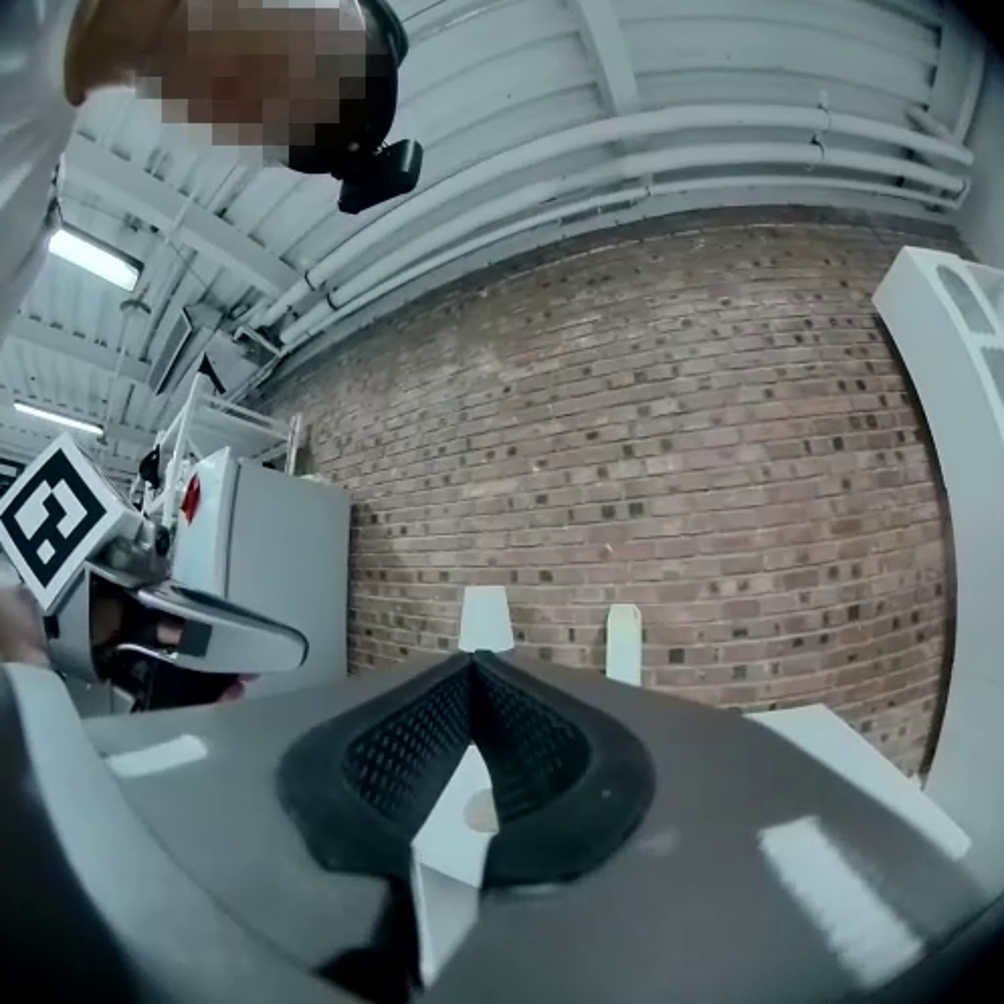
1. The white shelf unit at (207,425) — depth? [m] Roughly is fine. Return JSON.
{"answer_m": 1.28}
